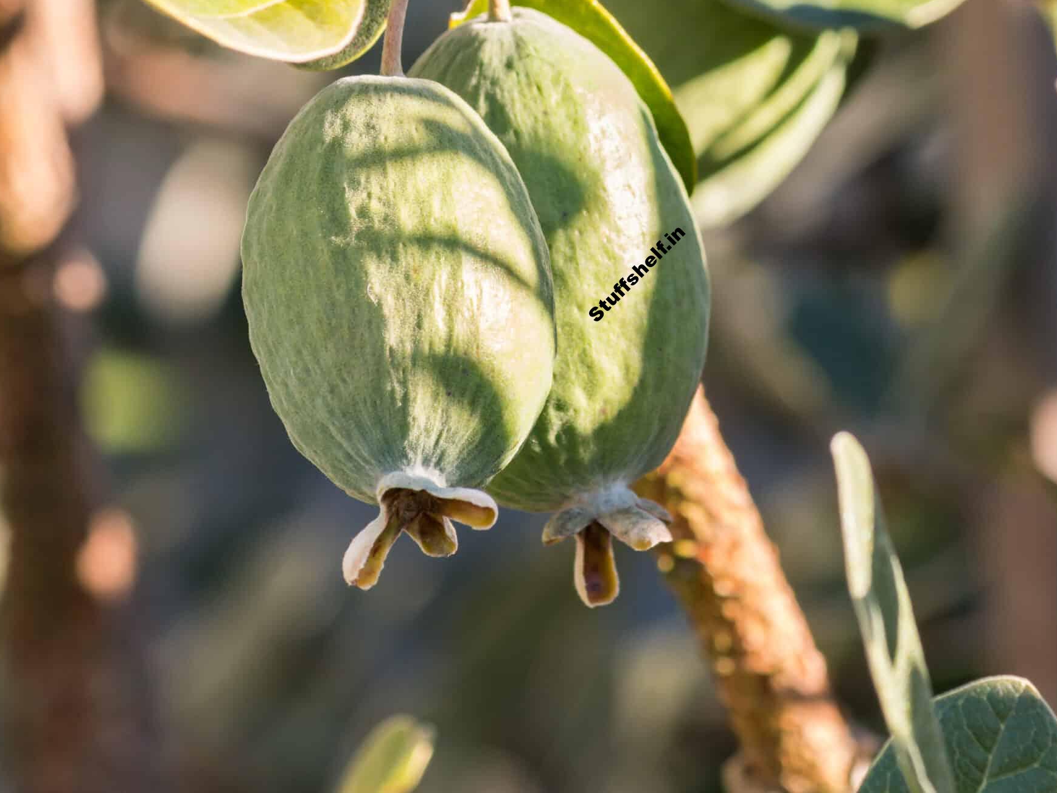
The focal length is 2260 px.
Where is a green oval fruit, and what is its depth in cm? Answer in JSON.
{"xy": [594, 276], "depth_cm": 26.3}
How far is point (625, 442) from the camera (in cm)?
26.4
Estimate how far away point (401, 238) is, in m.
0.242
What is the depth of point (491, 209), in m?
0.246
